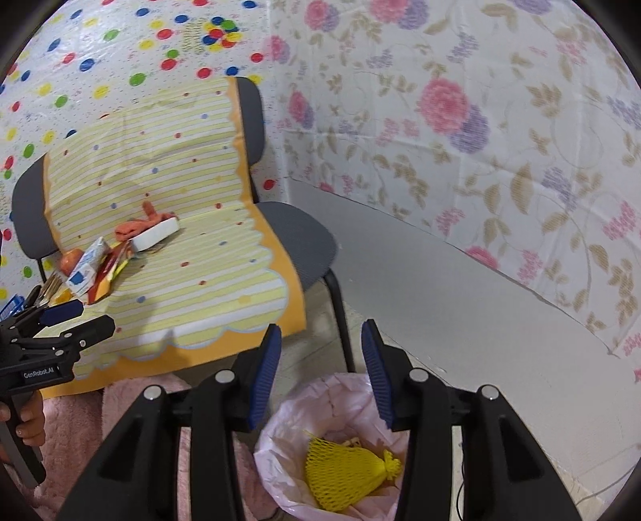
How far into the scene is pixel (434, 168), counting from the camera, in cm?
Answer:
41.6 centimetres
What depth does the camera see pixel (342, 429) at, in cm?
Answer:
44.5 centimetres
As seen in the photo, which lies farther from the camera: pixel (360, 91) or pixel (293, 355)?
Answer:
pixel (293, 355)
